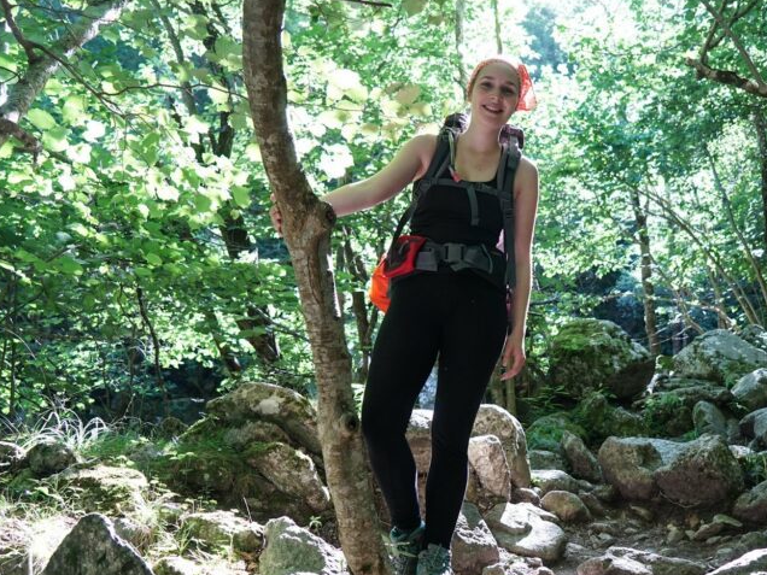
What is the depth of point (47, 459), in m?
4.965
